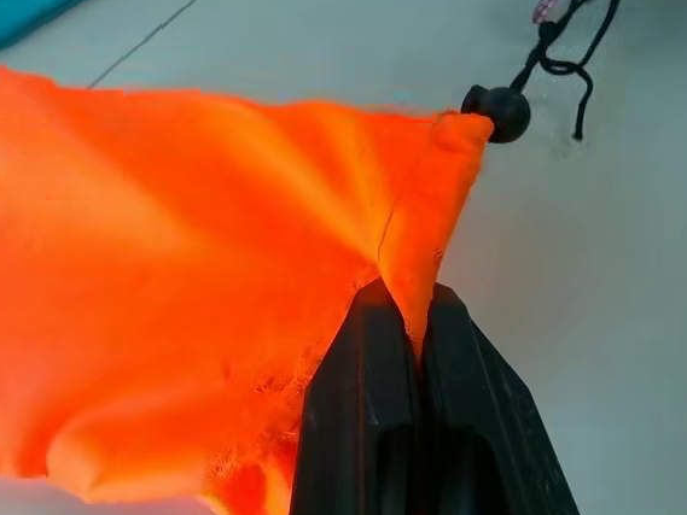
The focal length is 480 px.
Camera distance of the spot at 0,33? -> 26 cm
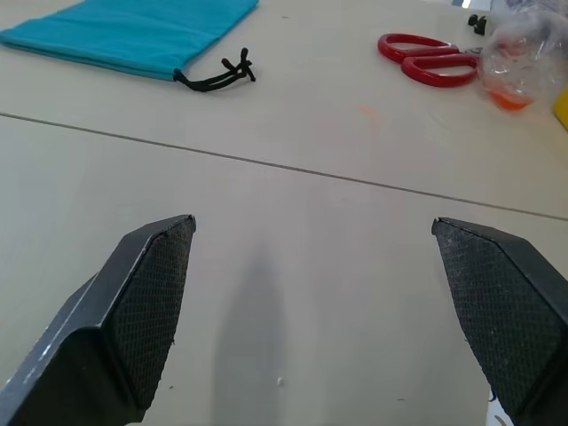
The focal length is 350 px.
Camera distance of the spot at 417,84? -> 33 cm
